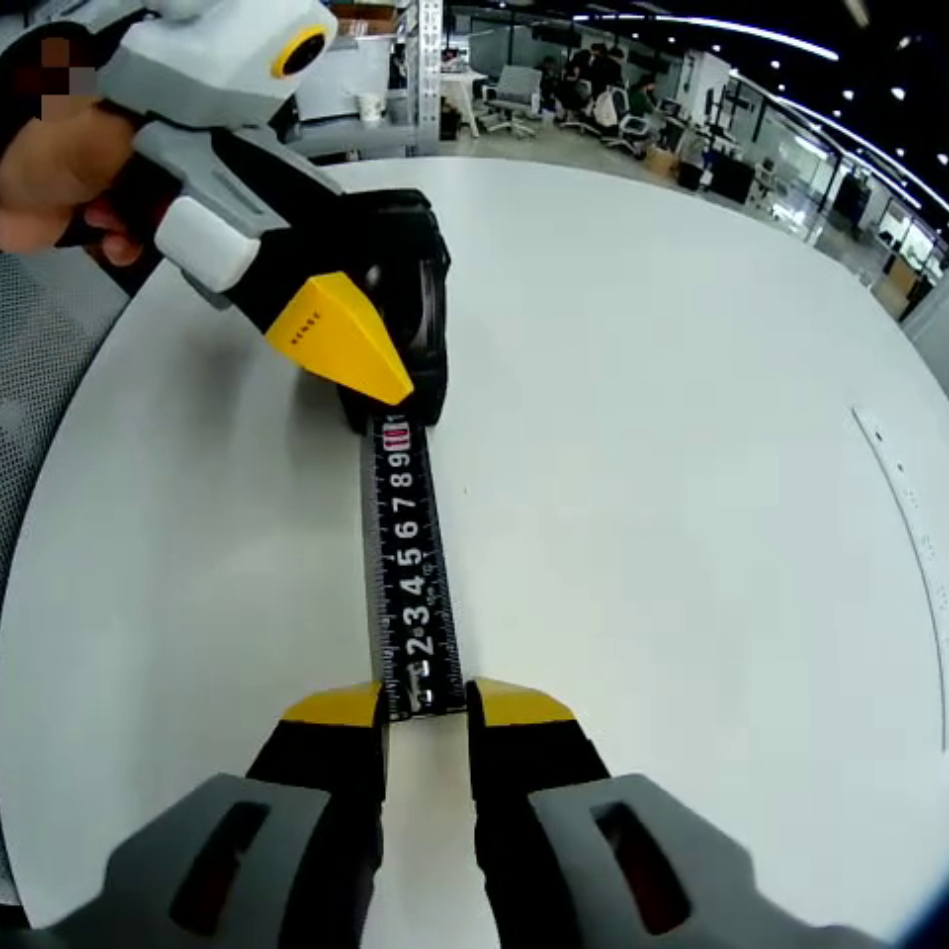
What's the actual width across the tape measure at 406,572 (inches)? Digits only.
1.0
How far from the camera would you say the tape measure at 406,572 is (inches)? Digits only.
5.2
